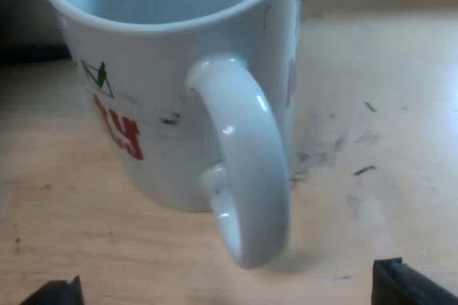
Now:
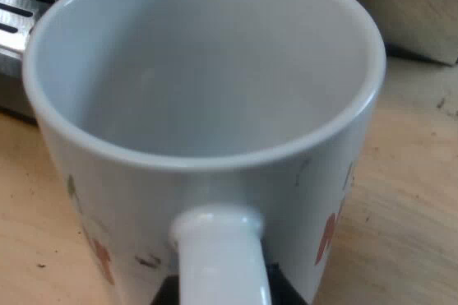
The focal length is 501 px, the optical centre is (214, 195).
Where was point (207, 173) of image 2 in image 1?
moved
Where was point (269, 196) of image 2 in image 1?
moved
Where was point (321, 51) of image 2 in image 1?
out of view
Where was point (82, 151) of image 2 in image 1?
moved
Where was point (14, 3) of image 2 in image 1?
out of view
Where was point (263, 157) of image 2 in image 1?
moved
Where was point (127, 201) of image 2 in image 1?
moved
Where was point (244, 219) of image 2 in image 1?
moved
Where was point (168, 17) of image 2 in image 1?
out of view
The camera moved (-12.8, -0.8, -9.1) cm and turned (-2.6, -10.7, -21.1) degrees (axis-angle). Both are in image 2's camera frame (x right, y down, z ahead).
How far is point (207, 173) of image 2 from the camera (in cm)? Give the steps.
Match in image 1: it moved, so can't triangulate
Depth by eye ≈ 9.8 cm
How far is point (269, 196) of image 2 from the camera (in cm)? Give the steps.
Match in image 1: it moved, so can't triangulate
Depth by eye ≈ 10.8 cm
